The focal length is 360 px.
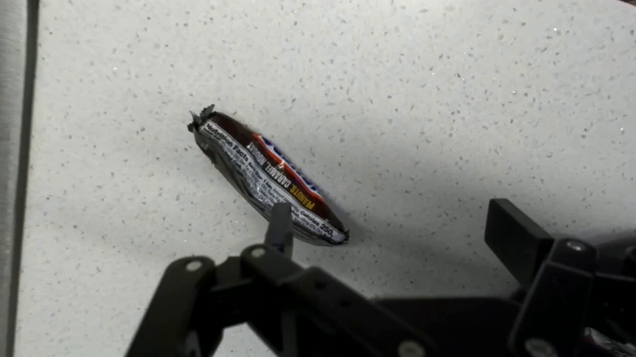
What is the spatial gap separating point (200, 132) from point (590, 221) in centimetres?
27.1

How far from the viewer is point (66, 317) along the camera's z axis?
0.965ft

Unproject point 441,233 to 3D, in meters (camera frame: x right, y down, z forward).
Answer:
(0.087, 0.043, 0.262)

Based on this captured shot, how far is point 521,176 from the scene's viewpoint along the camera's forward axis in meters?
0.247

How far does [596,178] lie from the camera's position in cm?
24.6

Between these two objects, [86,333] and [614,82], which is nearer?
[614,82]

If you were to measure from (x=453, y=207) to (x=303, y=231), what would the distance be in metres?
0.108

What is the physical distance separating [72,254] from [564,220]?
0.363m

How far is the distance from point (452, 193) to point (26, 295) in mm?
339

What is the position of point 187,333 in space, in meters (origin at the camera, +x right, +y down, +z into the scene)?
(-0.030, 0.036, 0.082)

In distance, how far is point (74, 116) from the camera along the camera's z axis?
245 mm

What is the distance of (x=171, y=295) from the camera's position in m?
0.093

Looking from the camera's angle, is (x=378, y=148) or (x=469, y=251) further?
(x=469, y=251)

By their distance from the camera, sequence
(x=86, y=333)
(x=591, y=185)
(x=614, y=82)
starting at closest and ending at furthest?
(x=614, y=82), (x=591, y=185), (x=86, y=333)

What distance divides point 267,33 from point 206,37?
3.8 cm

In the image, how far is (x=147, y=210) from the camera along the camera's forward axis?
264 millimetres

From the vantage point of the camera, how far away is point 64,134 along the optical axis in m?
0.249

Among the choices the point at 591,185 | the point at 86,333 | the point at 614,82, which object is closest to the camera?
the point at 614,82

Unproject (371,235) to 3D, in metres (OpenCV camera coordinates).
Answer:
(0.037, 0.044, 0.264)

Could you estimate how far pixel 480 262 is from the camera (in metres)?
0.268

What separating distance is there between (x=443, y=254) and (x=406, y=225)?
3.6cm

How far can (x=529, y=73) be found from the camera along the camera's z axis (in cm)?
22.7

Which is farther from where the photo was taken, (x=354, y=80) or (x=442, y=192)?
(x=442, y=192)
